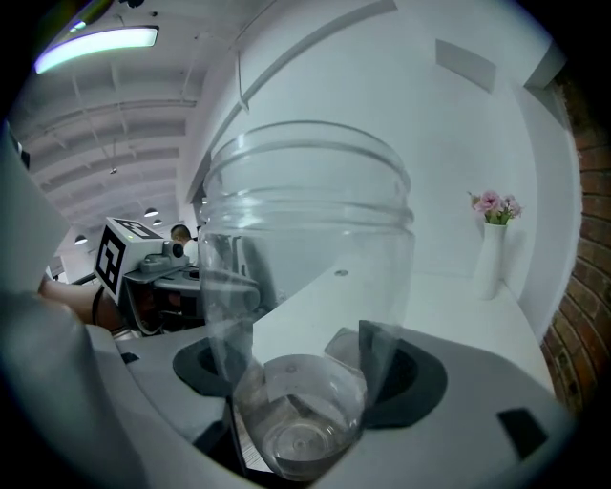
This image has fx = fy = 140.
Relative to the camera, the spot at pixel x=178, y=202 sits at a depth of 399.3 cm.
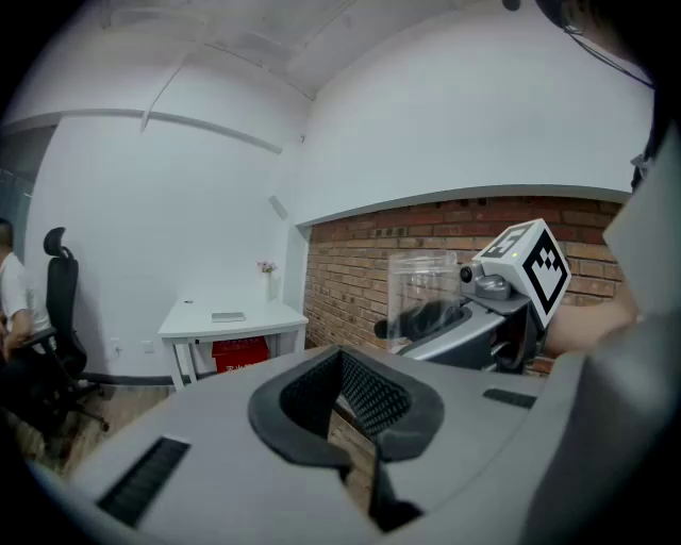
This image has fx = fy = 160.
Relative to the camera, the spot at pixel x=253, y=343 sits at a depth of 100.2 cm.
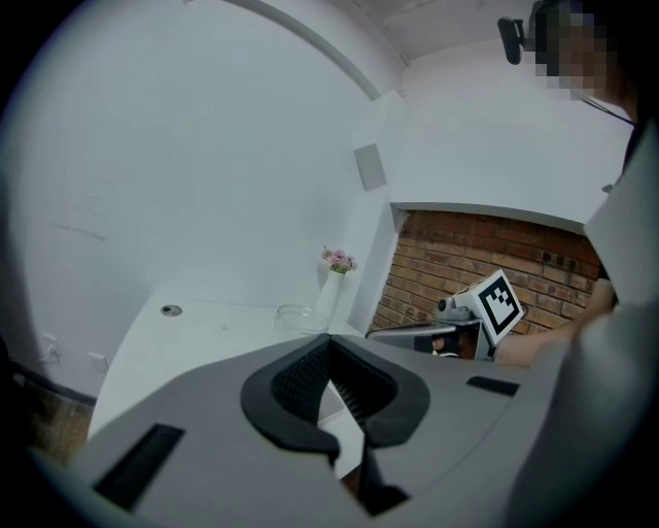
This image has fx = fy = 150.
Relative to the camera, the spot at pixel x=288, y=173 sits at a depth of 55.7 cm.
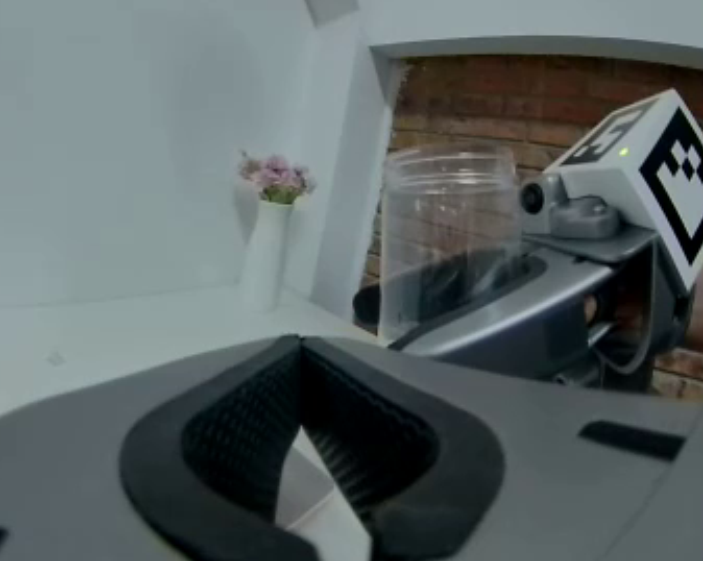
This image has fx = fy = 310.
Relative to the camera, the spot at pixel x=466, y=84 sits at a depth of 67.1 cm.
